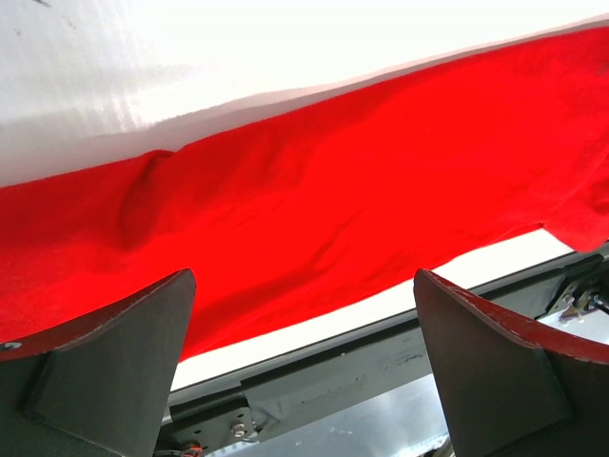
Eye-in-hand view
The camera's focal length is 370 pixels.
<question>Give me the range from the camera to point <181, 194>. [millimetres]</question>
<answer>Approx. 166 millimetres</answer>
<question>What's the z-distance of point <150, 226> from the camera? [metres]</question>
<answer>Approx. 0.165 metres</answer>
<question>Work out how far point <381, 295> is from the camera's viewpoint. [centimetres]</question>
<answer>Approx. 32.9 centimetres</answer>
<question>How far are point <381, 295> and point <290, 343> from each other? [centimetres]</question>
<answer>Approx. 8.9 centimetres</answer>
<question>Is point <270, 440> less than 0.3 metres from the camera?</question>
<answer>No</answer>
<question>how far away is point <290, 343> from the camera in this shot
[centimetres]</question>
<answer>Approx. 32.5 centimetres</answer>
